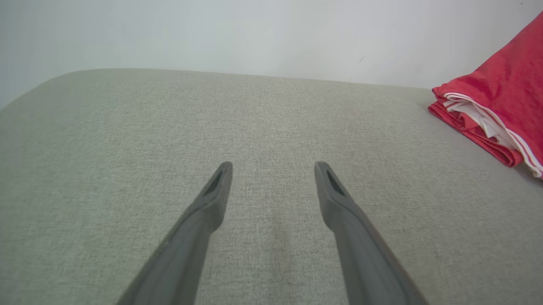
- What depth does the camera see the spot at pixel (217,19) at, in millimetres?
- 448 millimetres.
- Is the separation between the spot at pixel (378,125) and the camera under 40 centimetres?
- Yes.
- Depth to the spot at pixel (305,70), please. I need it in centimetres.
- 53.8 centimetres.
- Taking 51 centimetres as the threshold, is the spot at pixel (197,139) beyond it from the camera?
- No.
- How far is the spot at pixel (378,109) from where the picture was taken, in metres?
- 0.295 metres.
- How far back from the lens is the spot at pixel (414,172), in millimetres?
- 206 millimetres.
